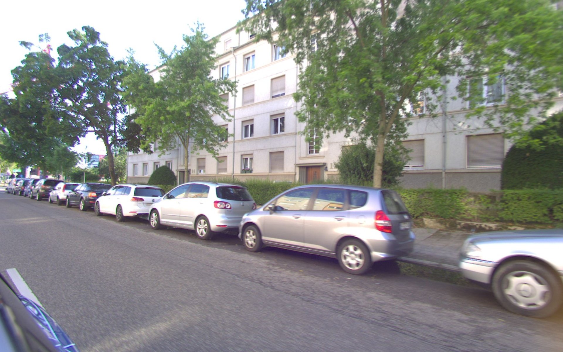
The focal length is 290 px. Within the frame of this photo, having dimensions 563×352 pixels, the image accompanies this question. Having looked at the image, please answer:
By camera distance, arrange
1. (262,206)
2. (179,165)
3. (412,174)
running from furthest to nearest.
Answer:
(179,165) > (412,174) > (262,206)

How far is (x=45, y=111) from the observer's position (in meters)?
21.8

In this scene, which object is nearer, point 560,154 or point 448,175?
point 560,154

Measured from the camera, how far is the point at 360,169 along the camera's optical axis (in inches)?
516

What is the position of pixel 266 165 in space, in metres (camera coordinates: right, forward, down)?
(-0.92, 24.47, -0.80)

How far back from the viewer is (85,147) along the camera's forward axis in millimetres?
31621

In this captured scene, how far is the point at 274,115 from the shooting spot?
24.4 metres

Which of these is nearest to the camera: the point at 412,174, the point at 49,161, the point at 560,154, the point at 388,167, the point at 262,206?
the point at 262,206

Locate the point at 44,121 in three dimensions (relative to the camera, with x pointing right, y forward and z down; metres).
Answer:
(-18.85, 23.71, -4.20)

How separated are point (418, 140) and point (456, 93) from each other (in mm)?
9107

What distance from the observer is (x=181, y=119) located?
1702cm

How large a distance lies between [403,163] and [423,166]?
3.84 m

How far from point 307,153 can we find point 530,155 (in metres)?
14.3

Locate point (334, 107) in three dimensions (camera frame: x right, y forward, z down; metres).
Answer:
(1.56, 7.99, -1.80)

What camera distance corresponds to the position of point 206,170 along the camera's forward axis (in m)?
30.1

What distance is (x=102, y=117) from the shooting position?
2502cm

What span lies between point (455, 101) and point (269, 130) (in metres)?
13.5

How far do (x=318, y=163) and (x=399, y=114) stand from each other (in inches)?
369

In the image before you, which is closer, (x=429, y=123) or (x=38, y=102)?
(x=429, y=123)

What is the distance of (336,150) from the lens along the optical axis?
2006 centimetres

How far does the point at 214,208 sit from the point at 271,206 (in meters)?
1.99

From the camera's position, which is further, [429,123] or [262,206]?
[429,123]

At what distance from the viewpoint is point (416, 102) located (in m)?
11.7
